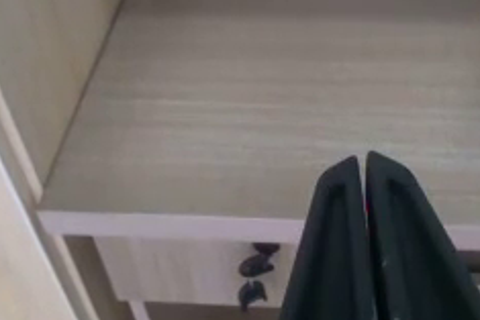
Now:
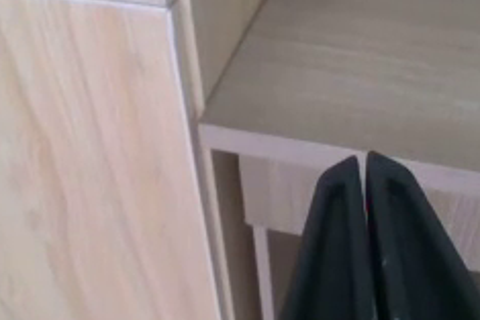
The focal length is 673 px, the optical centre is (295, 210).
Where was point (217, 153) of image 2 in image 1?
[69, 238]
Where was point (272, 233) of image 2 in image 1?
[151, 305]
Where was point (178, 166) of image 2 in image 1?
[26, 255]
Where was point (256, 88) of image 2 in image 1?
[100, 158]
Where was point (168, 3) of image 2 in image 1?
out of view
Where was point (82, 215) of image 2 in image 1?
out of view
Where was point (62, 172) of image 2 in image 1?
out of view
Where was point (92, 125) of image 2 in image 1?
out of view
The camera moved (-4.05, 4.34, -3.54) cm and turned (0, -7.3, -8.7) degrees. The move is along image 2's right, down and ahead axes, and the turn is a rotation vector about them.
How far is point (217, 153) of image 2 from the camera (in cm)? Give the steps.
In image 1: (69, 238)
Lens distortion: small
Without the rotation = (69, 238) rotated by (0, 7.3, 8.7) degrees = (159, 210)
Shift in x = 159 − 217 = -58 px
Pixels from centre = 159 − 295 = -136 px
Depth = (focal length × move right − pixels from centre × move ahead) ÷ shift = (673 × (-4.05) − (-136) × (-3.54)) ÷ (-58) = (-2725.65 − 481.44) ÷ (-58) = -3207.09 ÷ (-58) = 55.3 cm
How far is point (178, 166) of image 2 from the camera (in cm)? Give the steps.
In image 1: (26, 255)
Lens distortion: small
Without the rotation = (26, 255) rotated by (0, 7.3, 8.7) degrees = (117, 220)
Shift in x = 117 − 178 = -61 px
Pixels from centre = 117 − 295 = -178 px
Depth = (focal length × move right − pixels from centre × move ahead) ÷ shift = (673 × (-4.05) − (-178) × (-3.54)) ÷ (-61) = (-2725.65 − 630.12) ÷ (-61) = -3355.77 ÷ (-61) = 55.0 cm
